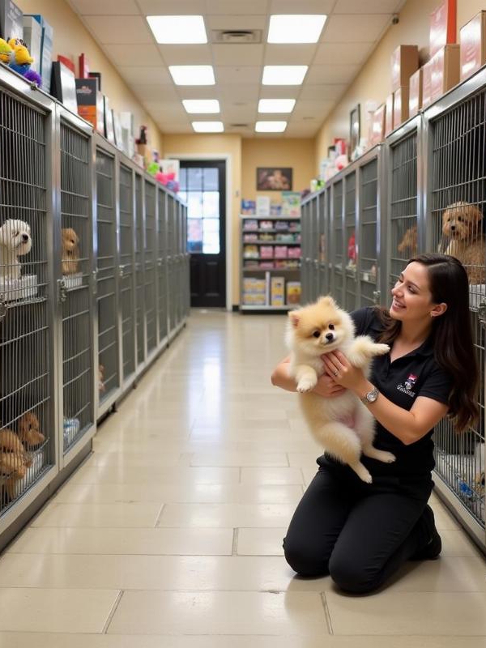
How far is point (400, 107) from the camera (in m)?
4.691
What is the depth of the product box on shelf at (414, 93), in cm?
428.5
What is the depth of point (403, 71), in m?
5.344
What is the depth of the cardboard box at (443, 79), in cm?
362.5
